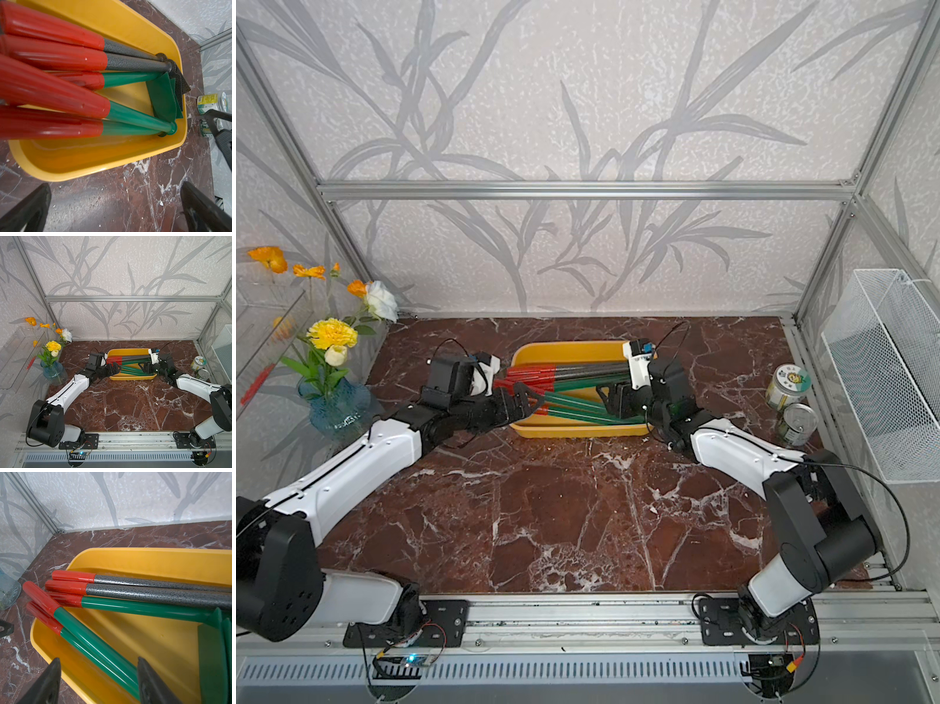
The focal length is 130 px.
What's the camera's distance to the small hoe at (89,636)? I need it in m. Approx. 0.198 metres
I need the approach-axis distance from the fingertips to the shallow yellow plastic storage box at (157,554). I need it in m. Approx. 0.187 metres
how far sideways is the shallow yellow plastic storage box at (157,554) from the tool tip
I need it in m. 0.111 metres to the right
